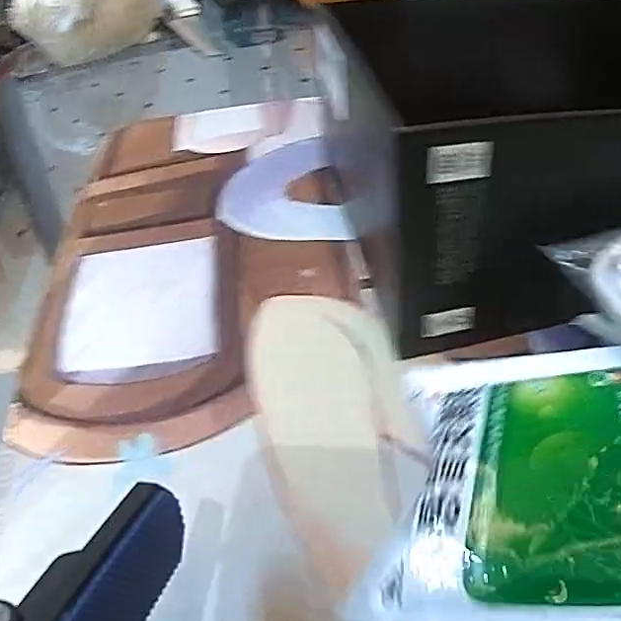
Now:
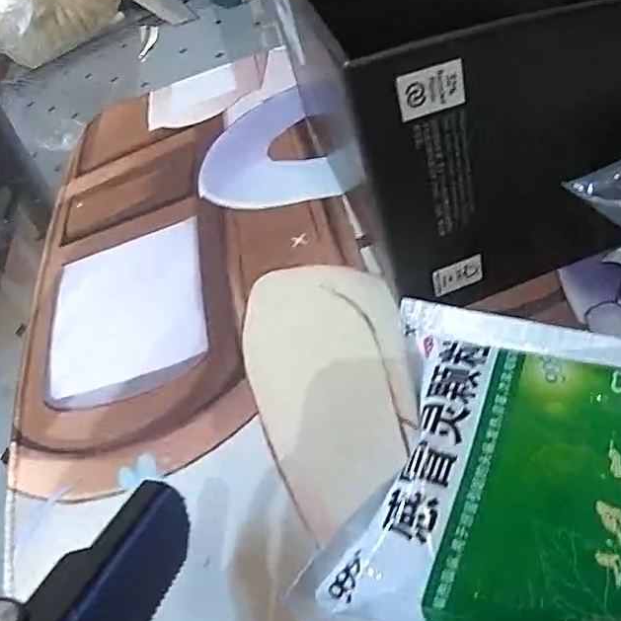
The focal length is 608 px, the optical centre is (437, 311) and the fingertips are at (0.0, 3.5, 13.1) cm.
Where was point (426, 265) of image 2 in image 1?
[421, 309]
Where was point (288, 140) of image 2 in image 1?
[305, 184]
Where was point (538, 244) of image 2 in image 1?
[516, 304]
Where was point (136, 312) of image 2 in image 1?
[148, 310]
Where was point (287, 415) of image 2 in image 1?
[282, 419]
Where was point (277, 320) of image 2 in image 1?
[280, 338]
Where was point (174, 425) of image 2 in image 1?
[174, 412]
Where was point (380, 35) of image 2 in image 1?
[423, 106]
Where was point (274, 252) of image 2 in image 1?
[283, 279]
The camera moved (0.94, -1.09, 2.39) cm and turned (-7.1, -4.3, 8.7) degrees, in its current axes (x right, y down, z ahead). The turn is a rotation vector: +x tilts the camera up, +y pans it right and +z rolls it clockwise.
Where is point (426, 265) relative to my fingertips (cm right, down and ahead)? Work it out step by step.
In image 1: (421, 309)
Lens distortion: small
Without the rotation = (421, 309) rotated by (7.1, 4.3, -8.7) degrees = (461, 232)
Disparity in x = 461 - 426 = 35 px
Pixels from centre = 461 - 437 = 24 px
Depth = (focal length * move right - pixels from centre * move ahead) / disparity = (608 * 0.94 - 24 * 2.39) / 35 = (571.52 - 57.36) / 35 = 514.16 / 35 = 14.7 cm
Right of the camera = (x - centre x) * depth / focal length = (426 - 437) * 14.7 / 608 = -0.3 cm
Down from the camera = (y - centre y) * depth / focal length = (265 - 311) * 14.7 / 608 = -1.1 cm
Offset = (right, down, depth) - fingertips = (-0.3, -1.1, 14.7) - (0.0, 3.5, 13.1) = (-0.3, -4.6, 1.6) cm
Would the fingertips close on that exact spot? no
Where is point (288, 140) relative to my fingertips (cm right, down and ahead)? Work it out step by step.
In image 1: (305, 184)
Lens distortion: small
Without the rotation = (305, 184) rotated by (7.1, 4.3, -8.7) degrees = (325, 124)
Disparity in x = 325 - 288 = 37 px
Pixels from centre = 325 - 437 = -112 px
Depth = (focal length * move right - pixels from centre * move ahead) / disparity = (608 * 0.94 - (-112) * 2.39) / 37 = (571.52 - (-267.68)) / 37 = 839.2 / 37 = 22.7 cm
Right of the camera ~ -5.8 cm
Down from the camera ~ -6.7 cm
Offset = (right, down, depth) - fingertips = (-5.8, -6.7, 22.7) - (0.0, 3.5, 13.1) = (-5.8, -10.2, 9.6) cm
Would the fingertips close on that exact spot? no
